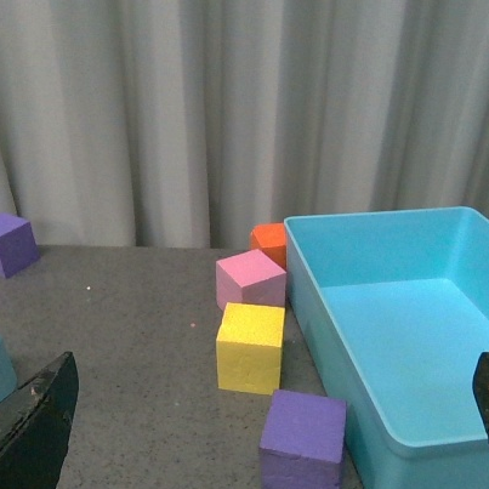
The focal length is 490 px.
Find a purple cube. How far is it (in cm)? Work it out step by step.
Pixel: (302, 448)
Opposite edges: (259, 448), (343, 454)
Size in the image = sqrt((343 - 259)^2 + (454 - 448)^2) = 84 px
Real size: about 5.8 cm
Depth = focal length * real size / size in the image = 490 * 5.8 / 84 = 33.8 cm
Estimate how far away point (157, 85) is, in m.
0.61
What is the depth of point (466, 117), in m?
0.62
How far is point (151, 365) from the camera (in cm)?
50.0
